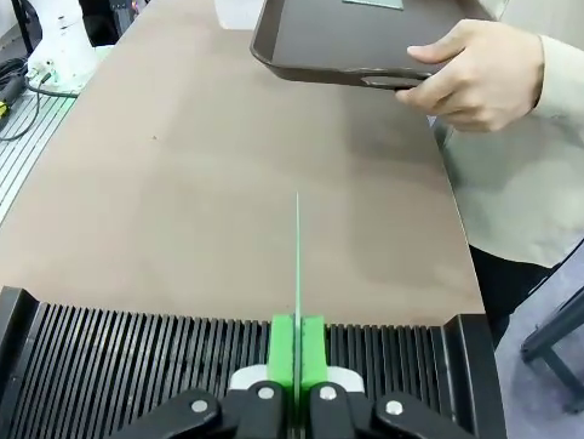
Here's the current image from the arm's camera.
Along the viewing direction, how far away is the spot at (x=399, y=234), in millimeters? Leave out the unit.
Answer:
491
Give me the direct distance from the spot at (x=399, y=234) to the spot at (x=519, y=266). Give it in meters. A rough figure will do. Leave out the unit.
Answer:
0.24
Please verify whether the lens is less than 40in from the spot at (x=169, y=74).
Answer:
Yes.
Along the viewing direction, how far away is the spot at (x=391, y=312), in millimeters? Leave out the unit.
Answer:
424
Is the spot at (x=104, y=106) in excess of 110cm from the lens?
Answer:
No.
